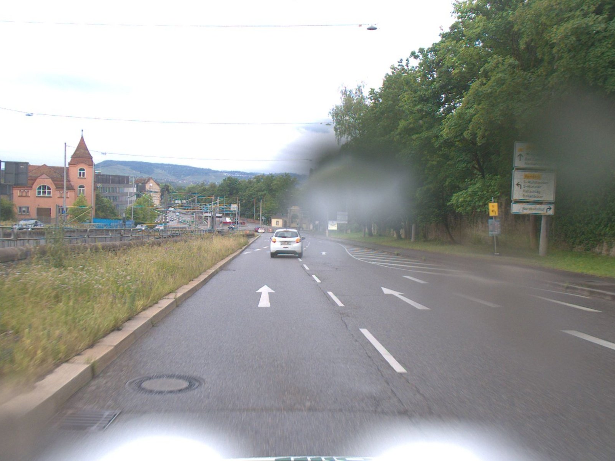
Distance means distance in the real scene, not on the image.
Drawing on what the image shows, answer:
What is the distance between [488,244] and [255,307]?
99.3 feet

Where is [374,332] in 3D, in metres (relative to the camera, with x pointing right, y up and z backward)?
(0.99, -1.44, -9.22)

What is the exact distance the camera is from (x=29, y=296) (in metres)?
8.87

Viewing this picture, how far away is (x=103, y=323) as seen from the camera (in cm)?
766

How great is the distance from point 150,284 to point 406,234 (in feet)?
182

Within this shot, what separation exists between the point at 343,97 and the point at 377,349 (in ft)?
212

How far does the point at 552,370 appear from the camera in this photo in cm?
689

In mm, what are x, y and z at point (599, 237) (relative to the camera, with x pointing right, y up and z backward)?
(13657, -322, -29446)

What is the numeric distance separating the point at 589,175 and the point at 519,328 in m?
22.2

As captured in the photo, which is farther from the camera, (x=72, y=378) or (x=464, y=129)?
(x=464, y=129)

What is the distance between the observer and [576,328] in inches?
387

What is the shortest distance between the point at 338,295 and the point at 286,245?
58.2ft

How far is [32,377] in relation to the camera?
5.10 meters

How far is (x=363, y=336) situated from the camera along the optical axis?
343 inches

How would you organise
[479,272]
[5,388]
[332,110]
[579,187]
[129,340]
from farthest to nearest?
[332,110] > [579,187] > [479,272] > [129,340] > [5,388]

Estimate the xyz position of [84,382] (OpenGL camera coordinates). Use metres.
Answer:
(-2.09, -1.36, -5.77)

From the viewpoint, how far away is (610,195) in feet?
92.1

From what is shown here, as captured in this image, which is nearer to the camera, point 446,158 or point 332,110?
point 446,158

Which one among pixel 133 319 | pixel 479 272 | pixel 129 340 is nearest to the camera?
pixel 129 340

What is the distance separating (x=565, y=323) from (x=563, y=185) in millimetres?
23803

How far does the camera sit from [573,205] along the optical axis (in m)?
31.8

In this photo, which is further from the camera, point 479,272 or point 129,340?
point 479,272

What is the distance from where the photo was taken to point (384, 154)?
68525 mm
